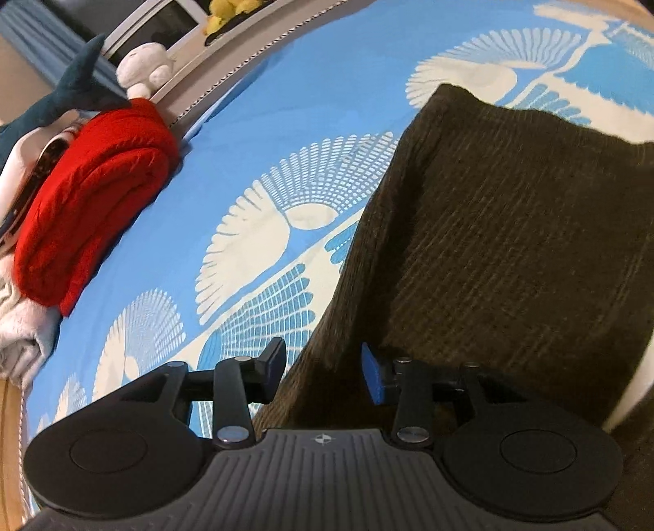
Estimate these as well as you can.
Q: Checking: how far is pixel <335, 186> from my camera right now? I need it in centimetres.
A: ~27 centimetres.
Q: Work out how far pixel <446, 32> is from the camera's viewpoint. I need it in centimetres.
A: ~32 centimetres.
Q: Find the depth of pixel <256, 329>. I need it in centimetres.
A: ~24 centimetres.
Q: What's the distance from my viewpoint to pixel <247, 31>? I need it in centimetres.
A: ~78 centimetres.
